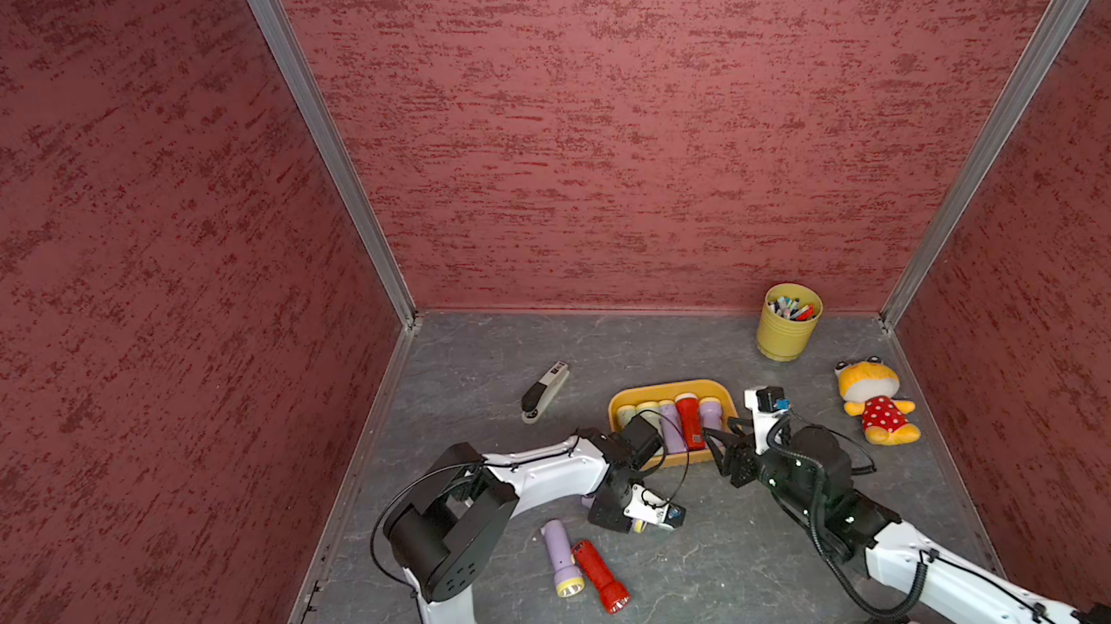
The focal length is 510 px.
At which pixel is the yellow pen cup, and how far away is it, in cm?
(788, 323), 103.2 cm
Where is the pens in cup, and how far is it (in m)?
(791, 309), 1.102 m
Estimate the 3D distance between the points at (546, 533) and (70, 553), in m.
0.561
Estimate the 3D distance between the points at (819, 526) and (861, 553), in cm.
5.3
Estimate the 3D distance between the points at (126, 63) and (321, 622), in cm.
78.8
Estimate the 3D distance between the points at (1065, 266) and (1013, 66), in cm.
35.0
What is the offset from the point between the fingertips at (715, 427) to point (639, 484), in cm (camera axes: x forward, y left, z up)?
2.7, 12.1, -9.8
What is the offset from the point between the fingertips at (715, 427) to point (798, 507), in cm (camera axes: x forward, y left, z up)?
-14.9, -8.1, -8.4
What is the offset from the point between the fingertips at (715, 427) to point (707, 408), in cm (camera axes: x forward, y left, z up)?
20.9, -2.1, 1.2
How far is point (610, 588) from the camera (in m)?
0.802
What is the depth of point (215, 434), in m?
0.688
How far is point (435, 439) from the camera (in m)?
1.008
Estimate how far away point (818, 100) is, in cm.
87.1
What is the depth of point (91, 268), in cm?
52.9
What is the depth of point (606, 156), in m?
0.943
